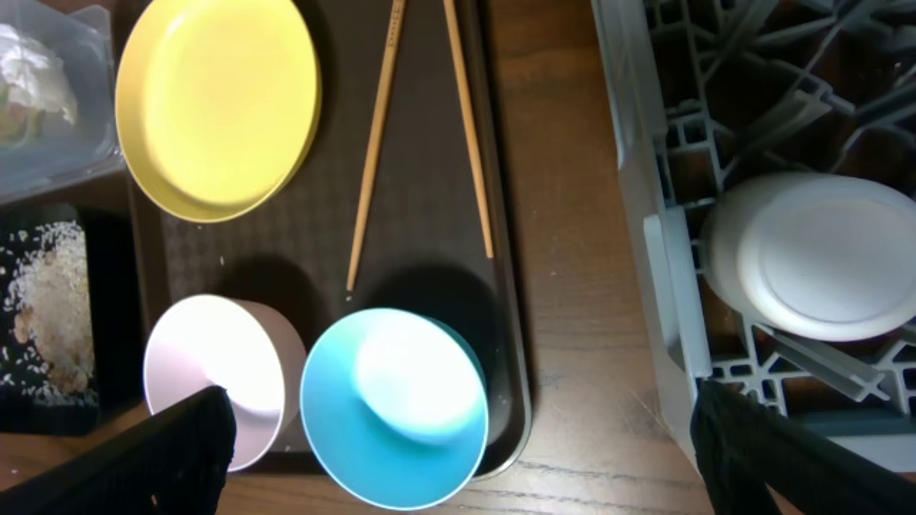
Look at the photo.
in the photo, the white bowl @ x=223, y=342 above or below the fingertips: above
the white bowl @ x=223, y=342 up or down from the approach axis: down
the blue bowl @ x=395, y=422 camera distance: 0.317 metres
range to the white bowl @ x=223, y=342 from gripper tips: 0.307 metres
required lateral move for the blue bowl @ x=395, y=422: left
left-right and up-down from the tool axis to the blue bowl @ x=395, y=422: left 0.041 metres and down 0.164 metres
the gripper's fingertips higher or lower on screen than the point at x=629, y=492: higher
